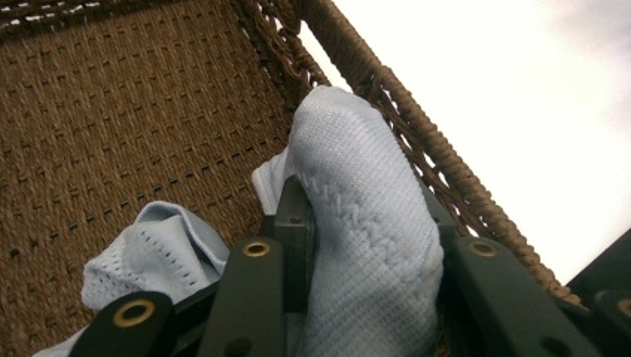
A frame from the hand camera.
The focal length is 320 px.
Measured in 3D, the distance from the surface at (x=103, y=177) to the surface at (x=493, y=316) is 26 cm.
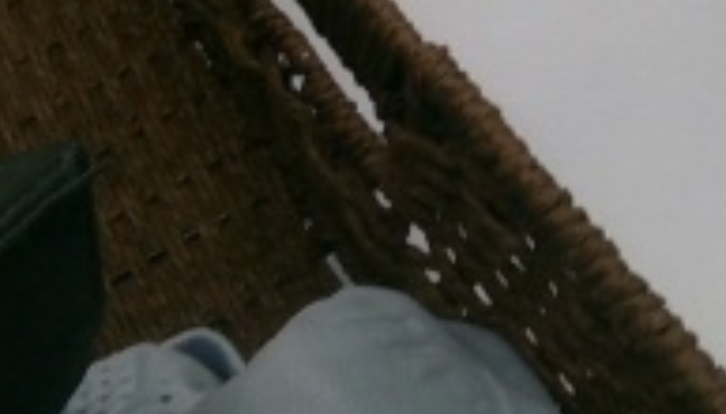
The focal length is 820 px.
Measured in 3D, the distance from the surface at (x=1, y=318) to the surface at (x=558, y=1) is 28 cm.
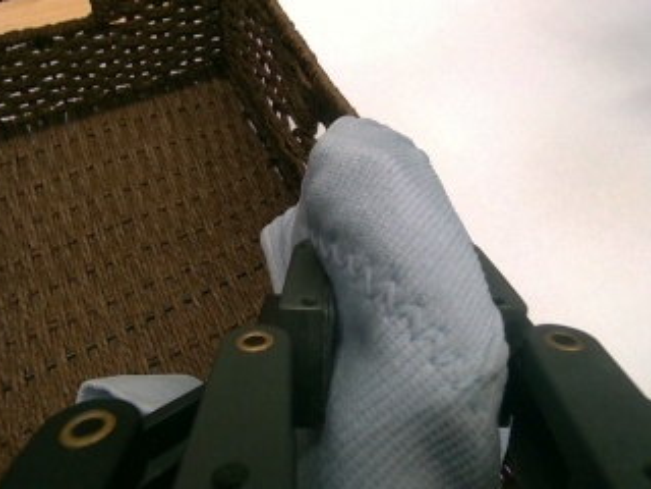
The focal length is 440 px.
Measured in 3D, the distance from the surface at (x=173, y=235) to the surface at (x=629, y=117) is 43 cm.
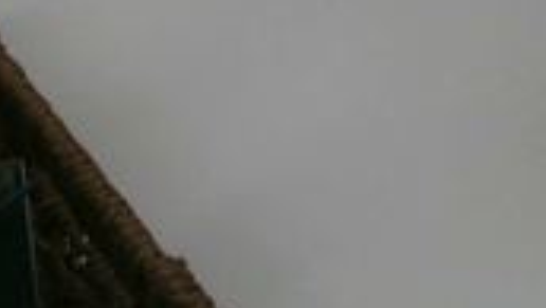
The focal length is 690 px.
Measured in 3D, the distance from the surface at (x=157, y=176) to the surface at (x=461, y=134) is 14 cm.
